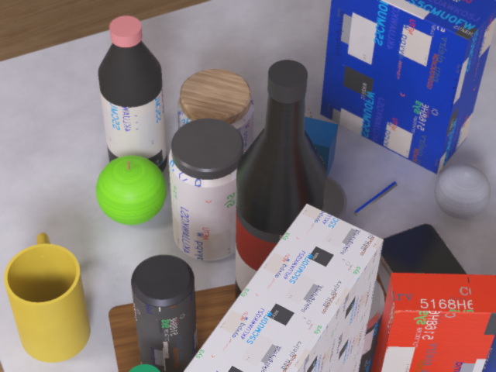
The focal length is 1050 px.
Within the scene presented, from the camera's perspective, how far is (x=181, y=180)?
0.97m

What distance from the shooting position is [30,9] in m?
2.38

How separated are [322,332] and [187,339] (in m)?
0.29

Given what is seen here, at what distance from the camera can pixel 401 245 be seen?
1060 mm

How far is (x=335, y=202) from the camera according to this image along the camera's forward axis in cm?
109.1

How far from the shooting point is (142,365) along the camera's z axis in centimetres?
85.2

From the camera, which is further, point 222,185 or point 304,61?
point 304,61

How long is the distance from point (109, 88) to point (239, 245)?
212mm

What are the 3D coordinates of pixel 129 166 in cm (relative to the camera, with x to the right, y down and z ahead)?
(-11.7, -2.0, 104.0)

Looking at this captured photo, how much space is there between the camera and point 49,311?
0.91 metres

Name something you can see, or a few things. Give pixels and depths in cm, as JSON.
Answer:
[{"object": "mug", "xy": [53, 319], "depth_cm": 92.4}, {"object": "bottle", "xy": [276, 173], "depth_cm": 84.6}]

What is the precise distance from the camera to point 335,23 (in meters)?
1.08

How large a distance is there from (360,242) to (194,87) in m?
0.42

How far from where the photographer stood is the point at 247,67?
123.5 cm

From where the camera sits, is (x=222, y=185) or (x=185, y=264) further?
(x=222, y=185)

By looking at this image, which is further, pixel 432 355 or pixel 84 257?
pixel 84 257

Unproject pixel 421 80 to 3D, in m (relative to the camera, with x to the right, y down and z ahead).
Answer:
(0.174, -0.105, 1.055)

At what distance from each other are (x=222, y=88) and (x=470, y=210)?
279 mm
